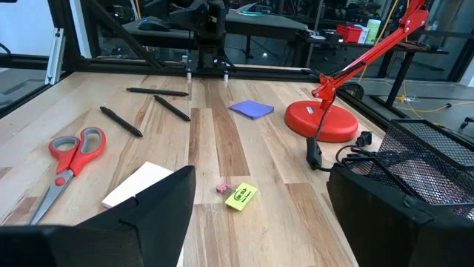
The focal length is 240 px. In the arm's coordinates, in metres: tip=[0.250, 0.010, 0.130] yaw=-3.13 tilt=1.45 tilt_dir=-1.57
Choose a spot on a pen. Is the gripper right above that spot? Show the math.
Pen: pixel (106, 110)
Going straight down, the gripper lands: below the image
Offset right in the image ≈ -0.259 m
Offset up in the image ≈ 0.335 m
Image right, in the arm's axes = (cos(yaw), sin(yaw)) = (cos(-3.13), sin(-3.13)) = (-1.000, -0.012)
Image up, in the arm's axes = (-sin(yaw), cos(yaw)) = (0.012, -1.000)
Move = offset right × image right + offset up × image up = -0.259 × (-1.000, -0.012) + 0.335 × (0.012, -1.000) = (0.263, -0.332) m
New position = tip + move = (0.250, 0.010) + (0.263, -0.332) = (0.513, -0.322) m
Distance to move = √(0.263² + (-0.332)²) = 0.424 m
Lined up (within 0.02 m)? 0.424 ≥ 0.02, so no
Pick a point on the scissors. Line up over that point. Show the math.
Scissors: pixel (72, 158)
Going straight down, the gripper lands: below the image
Offset right in the image ≈ -0.228 m
Offset up in the image ≈ 0.181 m
Image right, in the arm's axes = (cos(yaw), sin(yaw)) = (cos(-3.13), sin(-3.13)) = (-1.000, -0.012)
Image up, in the arm's axes = (-sin(yaw), cos(yaw)) = (0.012, -1.000)
Move = offset right × image right + offset up × image up = -0.228 × (-1.000, -0.012) + 0.181 × (0.012, -1.000) = (0.230, -0.178) m
New position = tip + move = (0.250, 0.010) + (0.230, -0.178) = (0.480, -0.168) m
Distance to move = √(0.230² + (-0.178)²) = 0.291 m
Lined up to begin with (within 0.02 m)? 0.291 ≥ 0.02, so no
